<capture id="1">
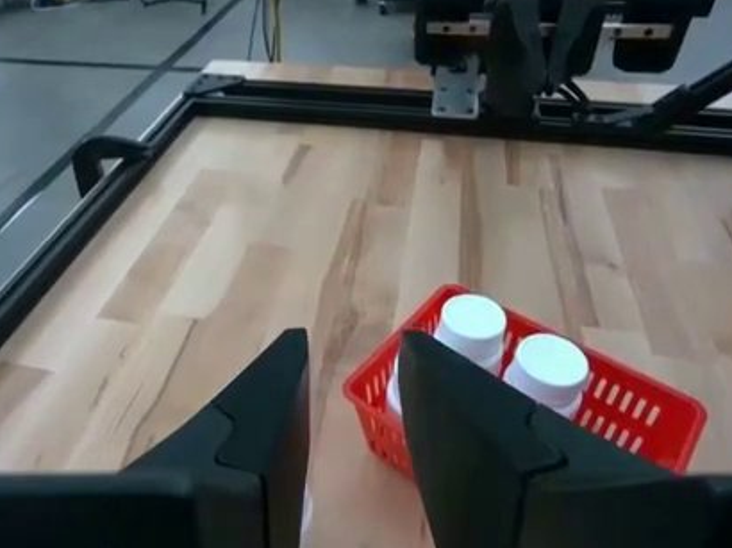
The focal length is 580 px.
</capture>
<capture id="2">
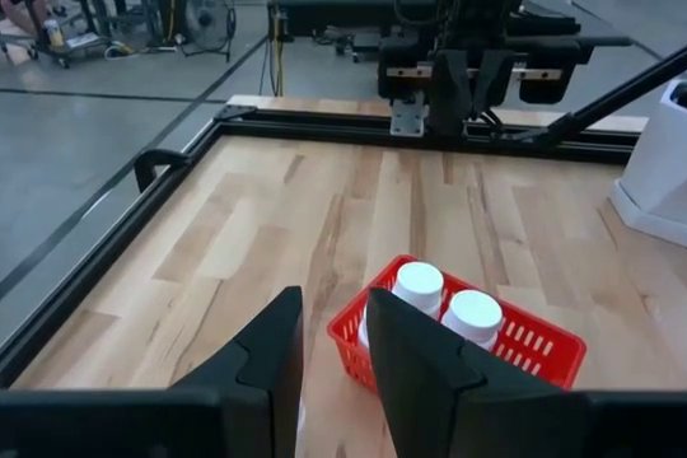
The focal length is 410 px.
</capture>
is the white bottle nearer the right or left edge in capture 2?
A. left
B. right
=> B. right
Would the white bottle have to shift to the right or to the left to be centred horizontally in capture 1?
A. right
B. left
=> B. left
